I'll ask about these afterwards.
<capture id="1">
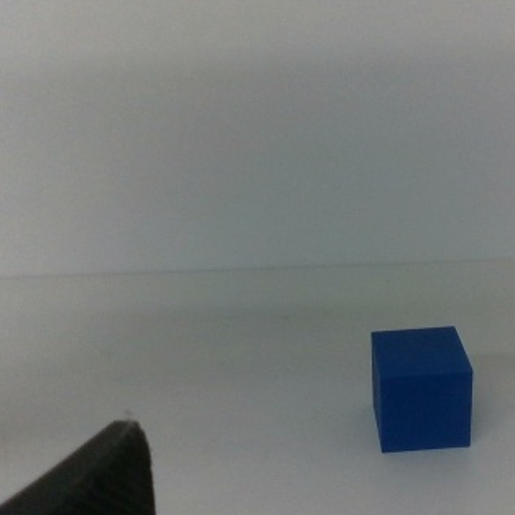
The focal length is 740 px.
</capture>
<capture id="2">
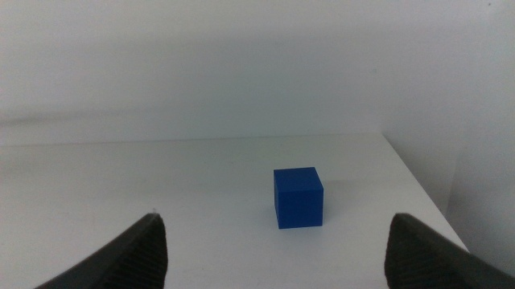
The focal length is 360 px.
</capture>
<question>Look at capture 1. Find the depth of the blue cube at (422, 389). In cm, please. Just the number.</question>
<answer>39.5</answer>
